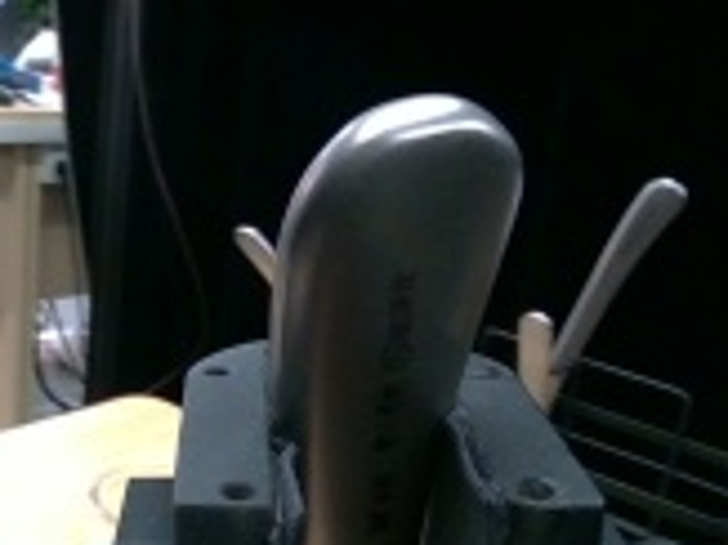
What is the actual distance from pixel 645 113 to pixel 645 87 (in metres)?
0.032

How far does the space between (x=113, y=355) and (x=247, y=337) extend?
24.2cm

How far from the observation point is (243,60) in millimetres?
1624

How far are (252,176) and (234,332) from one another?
0.273 metres

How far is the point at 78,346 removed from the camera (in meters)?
2.263

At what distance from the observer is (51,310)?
219.3 cm

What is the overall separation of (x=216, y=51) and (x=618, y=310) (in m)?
0.785

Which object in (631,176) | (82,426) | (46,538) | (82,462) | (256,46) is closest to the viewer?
(46,538)

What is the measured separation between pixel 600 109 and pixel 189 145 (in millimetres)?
689

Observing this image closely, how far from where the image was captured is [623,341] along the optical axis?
1.313m

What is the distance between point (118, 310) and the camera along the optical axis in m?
1.661

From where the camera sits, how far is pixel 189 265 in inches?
66.01

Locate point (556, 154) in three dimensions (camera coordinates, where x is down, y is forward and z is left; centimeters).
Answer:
(-15.1, 133.4, -24.7)

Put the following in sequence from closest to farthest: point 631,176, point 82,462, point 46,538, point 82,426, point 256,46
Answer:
point 46,538, point 82,462, point 82,426, point 631,176, point 256,46

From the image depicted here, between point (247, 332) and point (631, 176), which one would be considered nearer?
point (631, 176)

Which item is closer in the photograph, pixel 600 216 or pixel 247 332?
pixel 600 216

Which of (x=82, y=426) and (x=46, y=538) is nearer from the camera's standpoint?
(x=46, y=538)

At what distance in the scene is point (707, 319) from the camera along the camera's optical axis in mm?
1246

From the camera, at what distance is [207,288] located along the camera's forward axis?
1700 mm

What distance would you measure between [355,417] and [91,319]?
5.538 feet

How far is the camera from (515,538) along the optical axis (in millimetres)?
77

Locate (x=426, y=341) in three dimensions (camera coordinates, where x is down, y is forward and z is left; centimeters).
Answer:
(0.6, 8.7, -0.5)

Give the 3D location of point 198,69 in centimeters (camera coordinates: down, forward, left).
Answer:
(-33.6, 164.1, 28.0)
